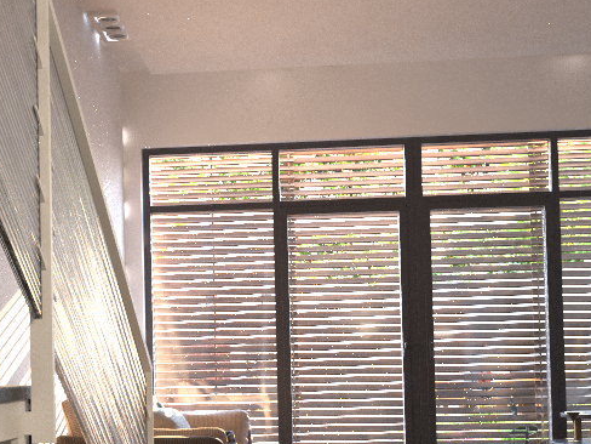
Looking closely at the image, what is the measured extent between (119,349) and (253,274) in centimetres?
592

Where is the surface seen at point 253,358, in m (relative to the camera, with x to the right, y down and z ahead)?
(-0.35, 1.15, 9.01)

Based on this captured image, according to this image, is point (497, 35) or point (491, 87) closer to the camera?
point (497, 35)

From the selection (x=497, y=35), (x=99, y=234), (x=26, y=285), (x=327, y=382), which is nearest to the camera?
(x=26, y=285)

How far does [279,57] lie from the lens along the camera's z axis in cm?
850

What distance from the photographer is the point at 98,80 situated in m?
8.10

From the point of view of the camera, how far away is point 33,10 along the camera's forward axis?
2.32 metres

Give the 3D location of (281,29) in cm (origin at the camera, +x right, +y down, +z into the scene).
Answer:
(-11, -135, 781)

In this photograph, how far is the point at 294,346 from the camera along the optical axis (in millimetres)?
9018

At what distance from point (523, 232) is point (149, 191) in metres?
3.14

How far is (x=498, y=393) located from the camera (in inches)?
352

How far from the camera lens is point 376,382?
897cm

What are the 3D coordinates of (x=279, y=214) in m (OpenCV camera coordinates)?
(-0.14, -0.06, 9.09)

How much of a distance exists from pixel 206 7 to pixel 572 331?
407 cm

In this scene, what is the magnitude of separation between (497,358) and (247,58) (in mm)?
3177

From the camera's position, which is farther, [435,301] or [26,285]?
[435,301]

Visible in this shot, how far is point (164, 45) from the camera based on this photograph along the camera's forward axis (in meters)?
8.04

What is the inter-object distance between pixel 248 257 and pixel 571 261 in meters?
2.65

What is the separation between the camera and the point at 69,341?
252cm

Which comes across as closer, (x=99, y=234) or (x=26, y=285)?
(x=26, y=285)

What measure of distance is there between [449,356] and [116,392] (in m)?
6.18

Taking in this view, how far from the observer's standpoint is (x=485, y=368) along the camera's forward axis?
29.4 ft

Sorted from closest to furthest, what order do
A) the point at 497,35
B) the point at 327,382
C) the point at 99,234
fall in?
the point at 99,234
the point at 497,35
the point at 327,382
